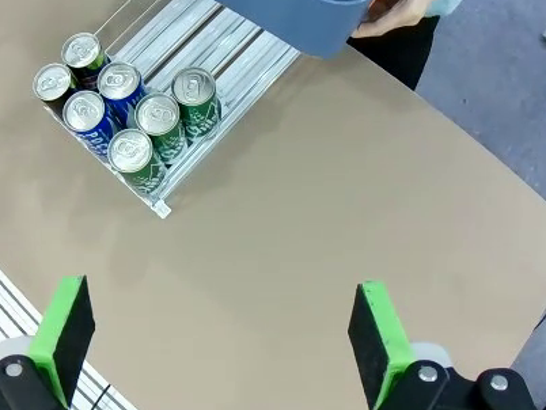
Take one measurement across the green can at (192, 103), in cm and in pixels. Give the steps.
True span: about 4.6 cm
Edge pixels: (179, 108), (217, 96)
Span in the image = sqrt((217 - 179)^2 + (108 - 96)^2) = 40 px
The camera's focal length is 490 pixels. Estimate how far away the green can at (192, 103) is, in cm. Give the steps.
Depth = focal length * true span / span in the image = 490 * 4.6 / 40 = 56.4 cm
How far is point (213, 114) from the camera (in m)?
0.608
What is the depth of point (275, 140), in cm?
67.8
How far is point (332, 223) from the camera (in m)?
0.638
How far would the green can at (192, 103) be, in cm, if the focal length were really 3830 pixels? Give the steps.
Depth = focal length * true span / span in the image = 3830 * 4.6 / 40 = 440.4 cm
